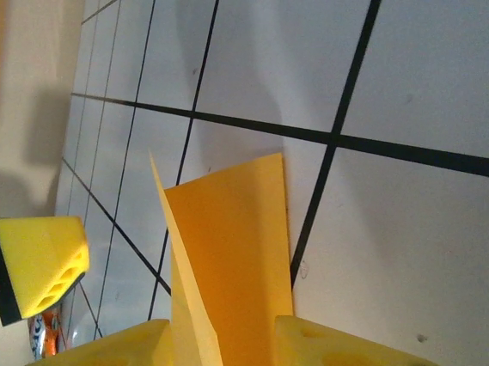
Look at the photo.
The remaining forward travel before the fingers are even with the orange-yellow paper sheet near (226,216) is 6.0 cm.
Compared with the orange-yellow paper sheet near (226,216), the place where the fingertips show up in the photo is lower.
